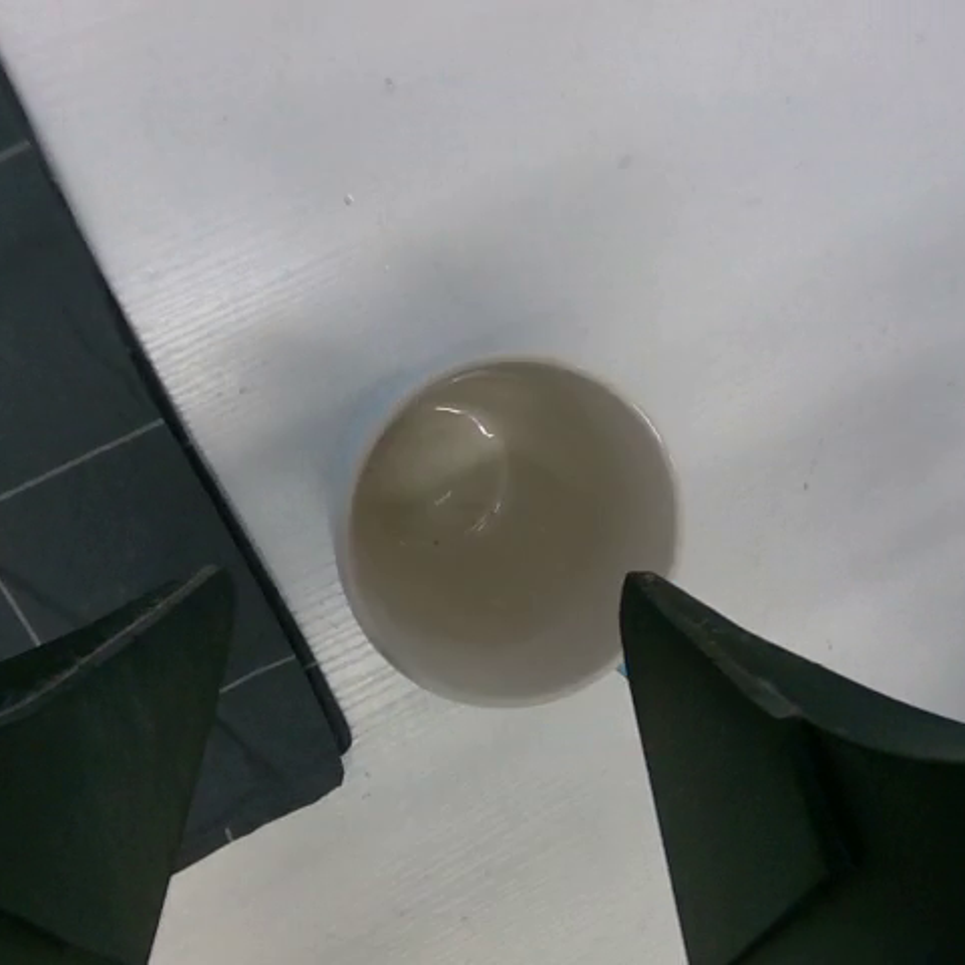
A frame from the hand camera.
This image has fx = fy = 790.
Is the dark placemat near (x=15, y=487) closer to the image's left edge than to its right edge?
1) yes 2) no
1) yes
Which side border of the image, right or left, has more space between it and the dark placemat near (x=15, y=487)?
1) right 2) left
1) right
